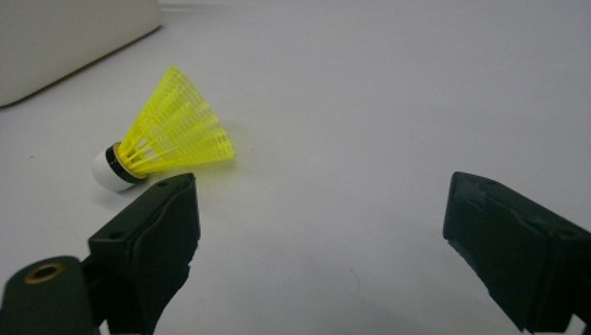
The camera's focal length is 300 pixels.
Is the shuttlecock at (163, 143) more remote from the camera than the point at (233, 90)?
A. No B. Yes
A

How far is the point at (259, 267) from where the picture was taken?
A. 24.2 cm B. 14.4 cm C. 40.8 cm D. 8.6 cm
B

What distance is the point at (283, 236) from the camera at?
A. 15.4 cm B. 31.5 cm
A

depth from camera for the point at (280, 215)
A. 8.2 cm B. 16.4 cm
B

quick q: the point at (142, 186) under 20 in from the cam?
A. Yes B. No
A

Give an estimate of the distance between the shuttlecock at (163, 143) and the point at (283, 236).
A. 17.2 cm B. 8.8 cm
B

